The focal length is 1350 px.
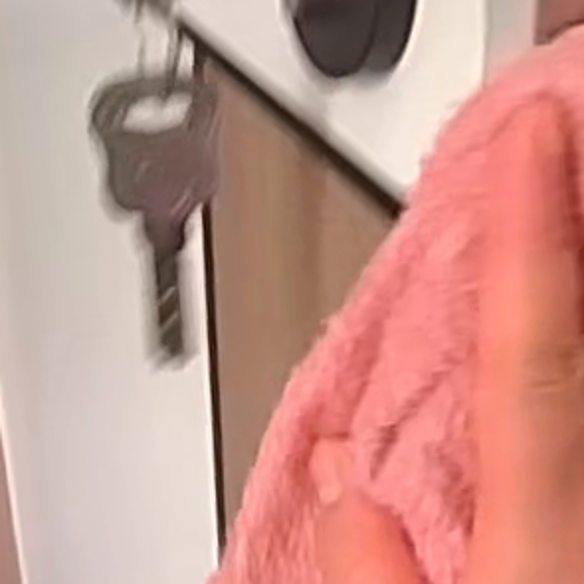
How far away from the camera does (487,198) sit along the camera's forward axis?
0.235 meters

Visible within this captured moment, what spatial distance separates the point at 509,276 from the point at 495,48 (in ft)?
0.126

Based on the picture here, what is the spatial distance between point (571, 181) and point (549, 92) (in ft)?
0.054

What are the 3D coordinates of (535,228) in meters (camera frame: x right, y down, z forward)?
(0.041, -0.010, 0.230)

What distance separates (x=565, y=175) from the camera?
23.3 centimetres

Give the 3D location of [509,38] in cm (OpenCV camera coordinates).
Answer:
(3.7, -4.2, 23.4)

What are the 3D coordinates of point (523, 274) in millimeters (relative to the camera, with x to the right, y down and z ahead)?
(40, -3, 233)

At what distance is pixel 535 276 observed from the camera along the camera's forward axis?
233 mm

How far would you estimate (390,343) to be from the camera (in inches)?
10.03

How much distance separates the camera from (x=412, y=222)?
0.245m

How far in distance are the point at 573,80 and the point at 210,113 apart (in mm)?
80

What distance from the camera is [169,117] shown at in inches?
10.65

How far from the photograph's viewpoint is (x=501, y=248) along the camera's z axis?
0.233 meters

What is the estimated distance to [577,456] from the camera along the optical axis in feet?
0.805

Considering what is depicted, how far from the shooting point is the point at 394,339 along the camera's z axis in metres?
0.254
